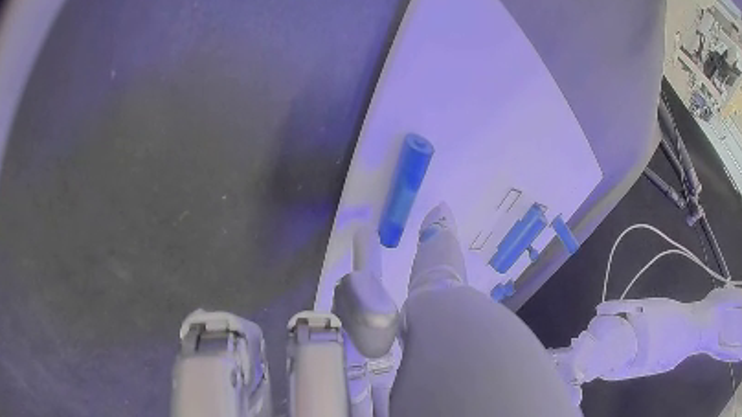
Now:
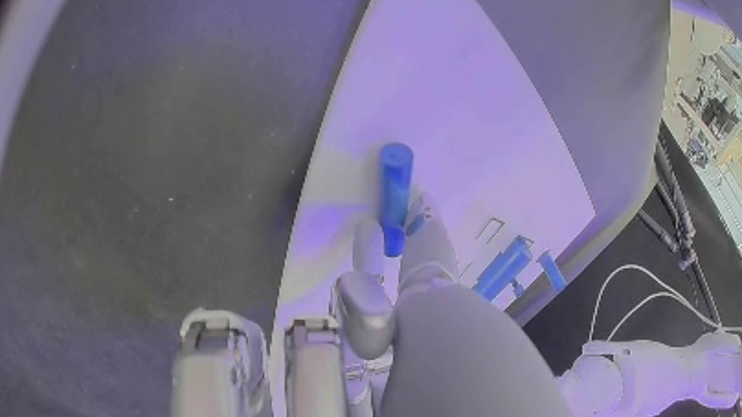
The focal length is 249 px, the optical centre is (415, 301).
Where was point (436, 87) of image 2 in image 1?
[463, 77]
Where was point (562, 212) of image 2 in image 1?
[573, 177]
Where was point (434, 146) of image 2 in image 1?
[461, 129]
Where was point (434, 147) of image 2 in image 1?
[461, 130]
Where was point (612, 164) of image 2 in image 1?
[617, 127]
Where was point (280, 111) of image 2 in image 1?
[328, 108]
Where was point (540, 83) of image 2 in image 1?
[551, 63]
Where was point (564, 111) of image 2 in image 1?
[572, 85]
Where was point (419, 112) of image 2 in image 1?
[449, 101]
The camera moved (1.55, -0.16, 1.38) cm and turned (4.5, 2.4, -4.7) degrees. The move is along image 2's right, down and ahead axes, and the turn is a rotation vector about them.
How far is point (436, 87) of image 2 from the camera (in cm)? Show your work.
Same point in image 1: (463, 77)
Lens distortion: too large to triangulate
Depth ≈ 8.7 cm
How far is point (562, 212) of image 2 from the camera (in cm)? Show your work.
Same point in image 1: (573, 177)
Lens distortion: too large to triangulate
Depth ≈ 23.7 cm
